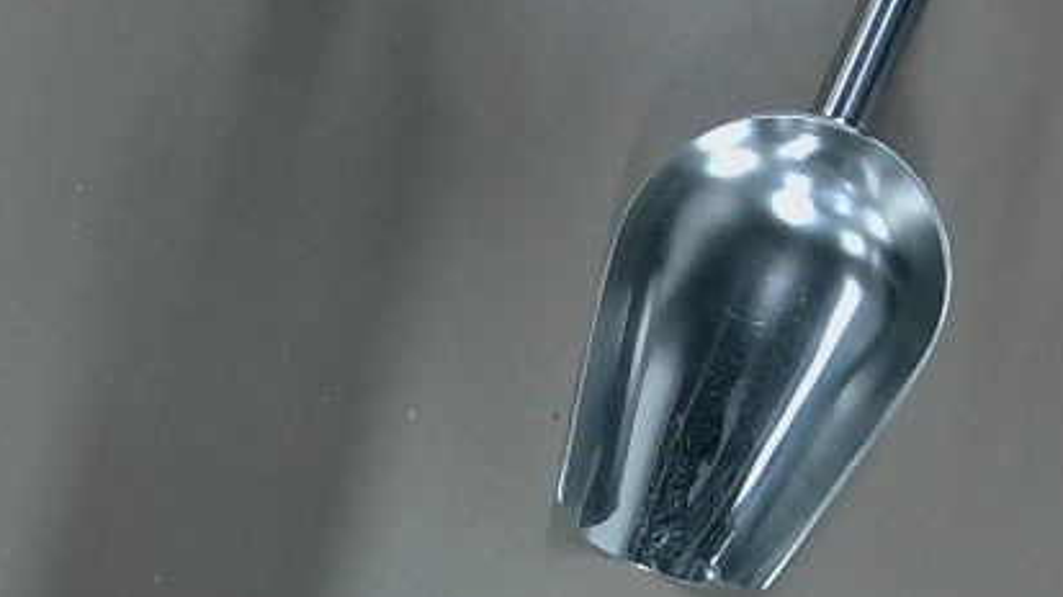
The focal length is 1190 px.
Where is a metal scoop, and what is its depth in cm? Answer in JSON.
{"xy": [776, 289], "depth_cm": 35.6}
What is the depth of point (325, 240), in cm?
37.6
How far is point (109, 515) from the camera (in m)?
0.371
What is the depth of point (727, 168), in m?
0.341
